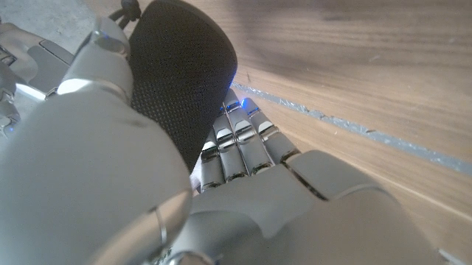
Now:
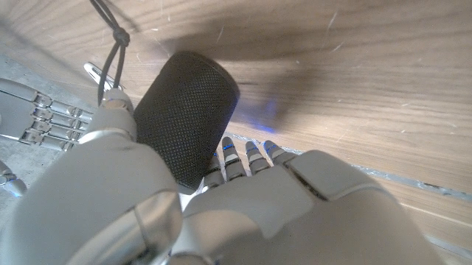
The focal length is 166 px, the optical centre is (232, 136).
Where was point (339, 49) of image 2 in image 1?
out of view
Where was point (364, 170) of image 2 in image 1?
[431, 155]
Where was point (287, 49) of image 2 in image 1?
out of view
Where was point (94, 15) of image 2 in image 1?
out of view
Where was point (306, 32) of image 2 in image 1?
out of view
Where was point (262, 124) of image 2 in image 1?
[326, 83]
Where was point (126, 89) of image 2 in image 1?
hidden
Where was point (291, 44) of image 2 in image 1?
out of view
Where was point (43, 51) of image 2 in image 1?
out of view
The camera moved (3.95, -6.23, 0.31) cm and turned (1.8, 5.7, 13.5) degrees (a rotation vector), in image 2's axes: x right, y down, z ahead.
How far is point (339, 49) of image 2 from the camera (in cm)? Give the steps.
Same point in image 1: out of view, so can't triangulate
Depth ≈ 9.2 cm
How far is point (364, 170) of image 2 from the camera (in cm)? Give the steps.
Same point in image 1: (431, 155)
Lens distortion: small
With the camera's turn undone = (431, 155) rotated by (-1.8, -5.7, -13.5) degrees = (395, 118)
Disparity in y = 118 - 170 = -52 px
Pixels from centre = 118 - 136 = -18 px
Depth = (focal length × move down - pixels from centre × move ahead) / disparity = (166 × (-6.23) - (-18) × 0.31) / (-52) = (-1034.18 - (-5.58)) / (-52) = -1028.6 / (-52) = 19.8 cm
